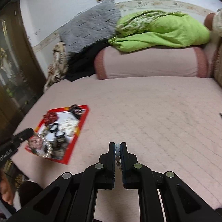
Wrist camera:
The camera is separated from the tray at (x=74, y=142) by 13.1 inches.
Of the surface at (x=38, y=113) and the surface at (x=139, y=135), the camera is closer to the surface at (x=139, y=135).
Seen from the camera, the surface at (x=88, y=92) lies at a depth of 24.0 inches.
